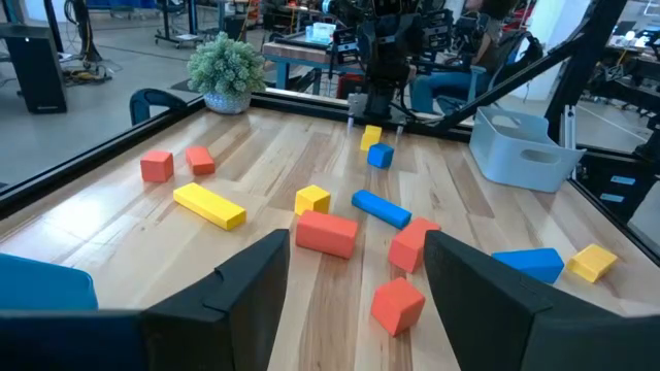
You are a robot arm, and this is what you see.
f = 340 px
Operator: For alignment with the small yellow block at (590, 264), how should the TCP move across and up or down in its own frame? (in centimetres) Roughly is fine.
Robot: right by 28 centimetres; down by 15 centimetres
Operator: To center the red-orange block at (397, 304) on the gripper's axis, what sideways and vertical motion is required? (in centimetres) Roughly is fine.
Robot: right by 4 centimetres; down by 12 centimetres
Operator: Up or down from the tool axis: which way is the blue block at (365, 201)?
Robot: down
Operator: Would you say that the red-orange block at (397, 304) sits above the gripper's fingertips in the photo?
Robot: no
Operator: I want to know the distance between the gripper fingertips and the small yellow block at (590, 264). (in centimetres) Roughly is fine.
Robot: approx. 39 centimetres
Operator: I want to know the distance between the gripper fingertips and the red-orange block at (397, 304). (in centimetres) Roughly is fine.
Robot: approx. 18 centimetres
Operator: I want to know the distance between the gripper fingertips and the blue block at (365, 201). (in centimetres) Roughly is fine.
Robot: approx. 32 centimetres
